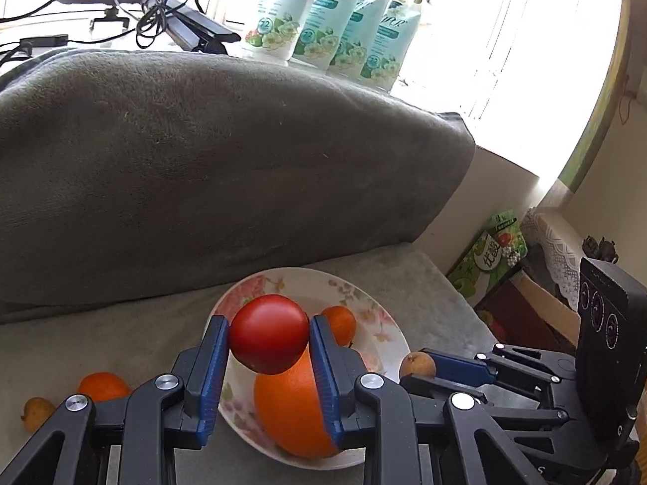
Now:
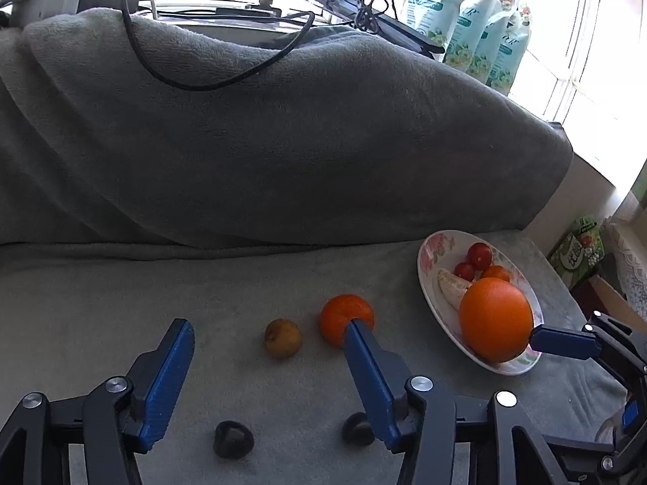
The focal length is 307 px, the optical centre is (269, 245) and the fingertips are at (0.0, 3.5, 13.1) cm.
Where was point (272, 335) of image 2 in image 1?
[24, 415]
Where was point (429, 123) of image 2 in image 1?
[183, 148]
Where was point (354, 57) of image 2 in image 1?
[28, 98]
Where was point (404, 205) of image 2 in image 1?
[203, 246]
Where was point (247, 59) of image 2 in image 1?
out of view
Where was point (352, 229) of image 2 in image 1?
[134, 283]
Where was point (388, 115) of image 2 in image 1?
[104, 153]
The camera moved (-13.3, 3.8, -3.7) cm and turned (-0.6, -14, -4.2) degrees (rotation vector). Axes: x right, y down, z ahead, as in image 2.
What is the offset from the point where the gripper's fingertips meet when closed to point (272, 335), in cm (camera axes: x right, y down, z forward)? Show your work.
In image 1: (24, 415)
Lens distortion: too large to triangulate
Estimated depth ≈ 20.0 cm
Right of the camera ≈ 0.2 cm
Down from the camera ≈ 6.1 cm
From the fingertips = (right, down, depth) − fingertips = (0.2, 6.1, 20.0) − (0.0, 3.5, 13.1) = (0.2, 2.6, 6.9) cm
Between the fingers? no
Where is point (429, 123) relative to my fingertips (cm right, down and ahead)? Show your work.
In image 1: (183, 148)
Lens distortion: too large to triangulate
Estimated depth ≈ 21.0 cm
Right of the camera ≈ 13.0 cm
Down from the camera ≈ -9.9 cm
From the fingertips = (right, down, depth) − fingertips = (13.0, -9.9, 21.0) − (0.0, 3.5, 13.1) = (13.0, -13.4, 7.9) cm
Between the fingers? no
